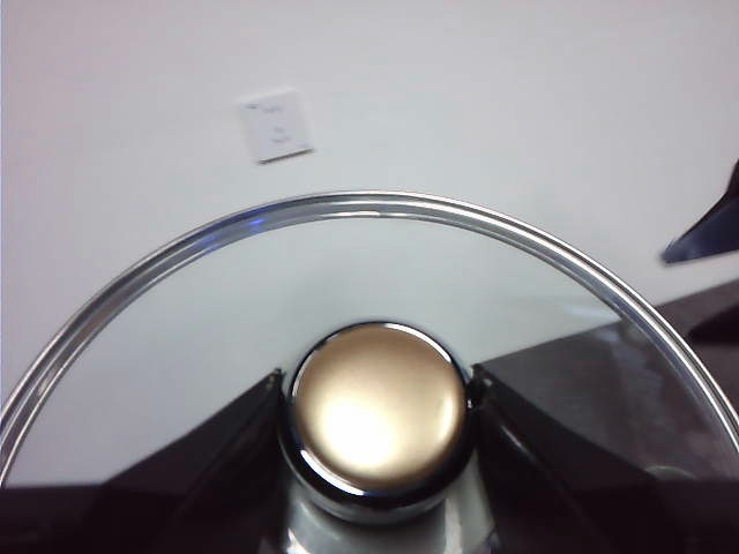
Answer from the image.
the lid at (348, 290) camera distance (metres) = 0.784
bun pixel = Not visible.
